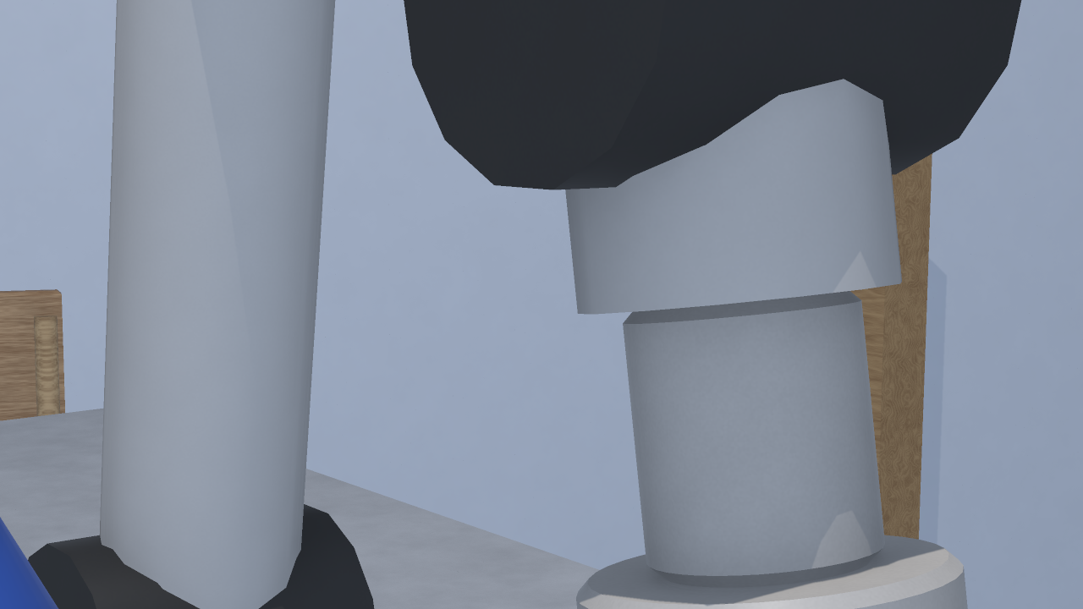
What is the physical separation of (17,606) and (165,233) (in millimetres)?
179

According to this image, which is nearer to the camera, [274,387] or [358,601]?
[274,387]

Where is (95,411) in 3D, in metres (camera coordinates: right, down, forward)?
(-0.496, 0.119, 1.951)

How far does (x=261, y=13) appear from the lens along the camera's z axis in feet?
1.770

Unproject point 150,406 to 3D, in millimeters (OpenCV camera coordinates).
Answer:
(-127, 33, 569)

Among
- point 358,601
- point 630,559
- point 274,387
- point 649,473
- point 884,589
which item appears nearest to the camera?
point 884,589

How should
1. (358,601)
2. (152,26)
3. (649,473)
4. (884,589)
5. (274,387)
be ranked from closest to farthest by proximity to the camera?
(884,589) → (649,473) → (152,26) → (274,387) → (358,601)

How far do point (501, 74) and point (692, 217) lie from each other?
0.049m

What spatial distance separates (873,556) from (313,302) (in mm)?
275

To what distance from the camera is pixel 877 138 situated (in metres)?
0.358

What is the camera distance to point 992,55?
37.0 cm

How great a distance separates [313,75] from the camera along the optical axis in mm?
559

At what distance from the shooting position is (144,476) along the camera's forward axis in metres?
0.576

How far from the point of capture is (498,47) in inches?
13.98

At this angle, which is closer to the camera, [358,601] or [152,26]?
[152,26]

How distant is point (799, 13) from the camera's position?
1.093ft

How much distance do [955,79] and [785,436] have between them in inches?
3.32

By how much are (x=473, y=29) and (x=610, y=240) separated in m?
0.052

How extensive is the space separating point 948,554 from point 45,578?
34.8 cm

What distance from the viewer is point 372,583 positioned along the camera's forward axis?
130.5cm

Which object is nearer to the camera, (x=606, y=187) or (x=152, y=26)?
(x=606, y=187)

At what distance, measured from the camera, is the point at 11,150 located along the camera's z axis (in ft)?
8.332

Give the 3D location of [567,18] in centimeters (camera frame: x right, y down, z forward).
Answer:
(0.5, -5.5, 33.6)
